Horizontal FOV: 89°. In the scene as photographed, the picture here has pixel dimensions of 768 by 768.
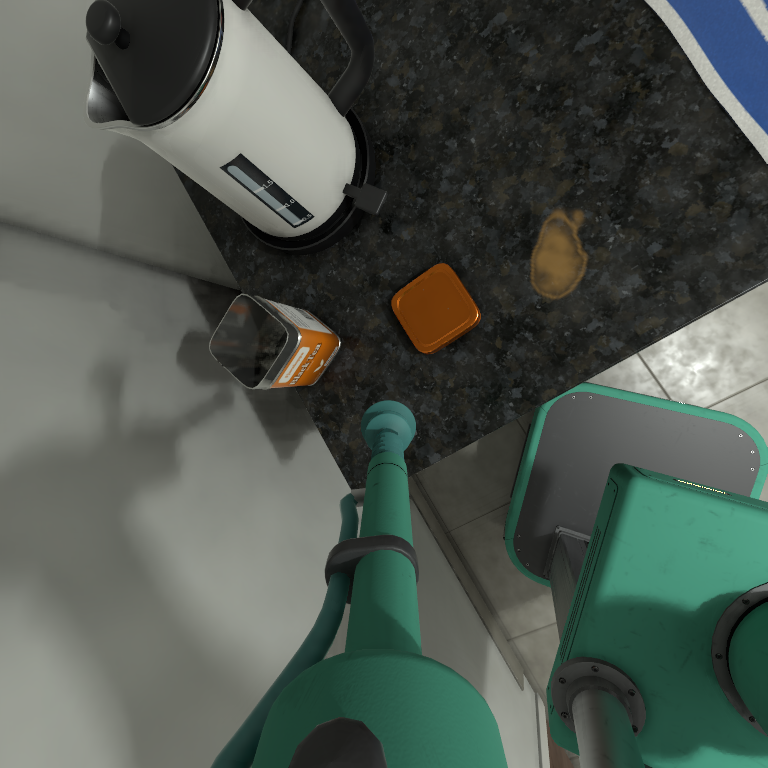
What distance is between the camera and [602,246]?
1.217 ft

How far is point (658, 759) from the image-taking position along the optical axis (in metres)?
0.400

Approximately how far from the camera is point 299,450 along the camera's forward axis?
0.907 metres

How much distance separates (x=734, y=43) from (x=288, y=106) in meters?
0.387

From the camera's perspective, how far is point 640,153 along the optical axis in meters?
0.358

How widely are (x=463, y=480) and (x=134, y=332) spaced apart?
1054 millimetres

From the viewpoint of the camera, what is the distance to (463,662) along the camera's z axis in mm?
1007

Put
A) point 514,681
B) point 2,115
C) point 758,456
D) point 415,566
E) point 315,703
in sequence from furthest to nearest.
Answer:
point 514,681 → point 758,456 → point 2,115 → point 415,566 → point 315,703

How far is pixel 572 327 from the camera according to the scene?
0.382 m

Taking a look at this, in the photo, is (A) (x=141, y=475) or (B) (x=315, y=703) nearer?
(B) (x=315, y=703)

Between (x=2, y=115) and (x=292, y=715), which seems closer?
(x=292, y=715)

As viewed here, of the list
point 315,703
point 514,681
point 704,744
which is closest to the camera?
point 315,703

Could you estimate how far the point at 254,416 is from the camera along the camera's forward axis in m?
0.835

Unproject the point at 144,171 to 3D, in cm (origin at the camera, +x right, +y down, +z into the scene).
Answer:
(-39.0, -34.6, 62.8)

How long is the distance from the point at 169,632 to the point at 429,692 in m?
0.553

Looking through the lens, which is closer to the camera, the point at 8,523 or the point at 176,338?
the point at 8,523

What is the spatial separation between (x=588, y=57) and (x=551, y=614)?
4.677 ft

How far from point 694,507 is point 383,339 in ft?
1.179

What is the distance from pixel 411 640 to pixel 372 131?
1.626 feet

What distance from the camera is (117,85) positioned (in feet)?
0.886

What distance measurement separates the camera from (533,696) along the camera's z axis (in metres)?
1.257

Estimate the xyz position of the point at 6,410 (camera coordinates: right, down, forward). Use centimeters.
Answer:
(-44.5, 3.1, 45.4)

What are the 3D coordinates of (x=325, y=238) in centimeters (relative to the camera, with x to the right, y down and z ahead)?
(-6.7, -16.6, 44.0)
